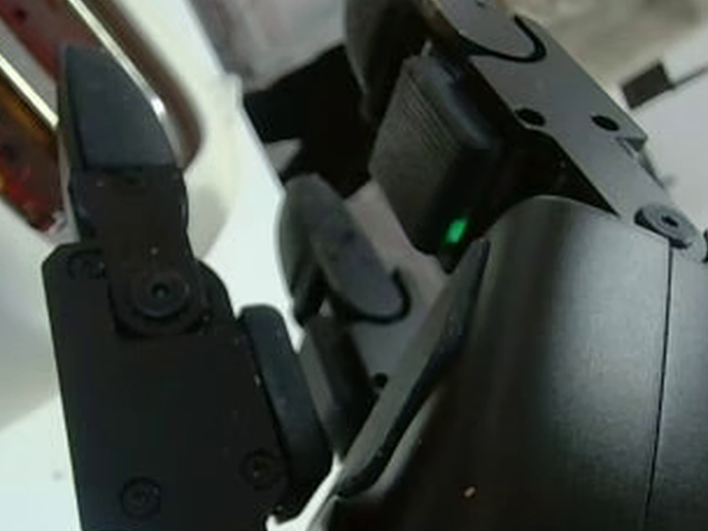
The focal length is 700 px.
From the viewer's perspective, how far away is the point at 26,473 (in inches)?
10.84

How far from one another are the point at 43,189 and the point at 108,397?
95 millimetres

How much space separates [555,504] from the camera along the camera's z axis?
0.057 metres

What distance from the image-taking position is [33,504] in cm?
27.3

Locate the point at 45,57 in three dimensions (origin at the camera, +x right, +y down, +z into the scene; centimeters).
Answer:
(-7.8, -5.2, 18.1)

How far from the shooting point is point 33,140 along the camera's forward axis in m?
0.156

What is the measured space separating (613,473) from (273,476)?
3.4cm

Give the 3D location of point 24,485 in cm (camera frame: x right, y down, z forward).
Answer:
(-13.6, 9.0, 27.2)

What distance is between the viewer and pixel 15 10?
0.176 metres

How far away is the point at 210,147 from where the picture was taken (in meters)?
0.204

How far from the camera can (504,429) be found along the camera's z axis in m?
0.060

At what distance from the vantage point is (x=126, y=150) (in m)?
0.098

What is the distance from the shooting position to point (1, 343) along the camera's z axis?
124mm

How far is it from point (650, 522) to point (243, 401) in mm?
42

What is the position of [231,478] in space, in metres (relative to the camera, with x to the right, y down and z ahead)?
(-0.013, 0.022, 0.071)
